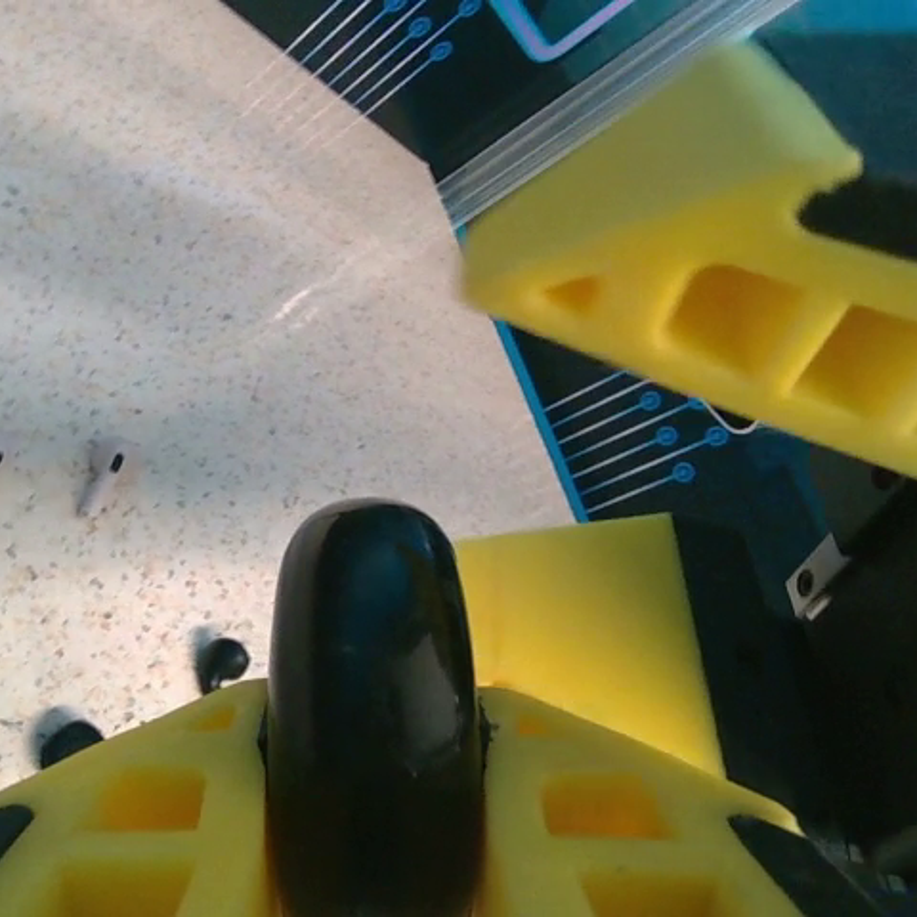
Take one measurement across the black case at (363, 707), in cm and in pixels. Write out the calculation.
True size ≈ 2.0 cm
Edge pixels: (266, 707), (480, 707)
Size in the image = 480 − 266 = 214 px
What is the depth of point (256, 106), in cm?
49.2
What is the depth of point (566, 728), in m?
0.08
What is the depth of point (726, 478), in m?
0.65
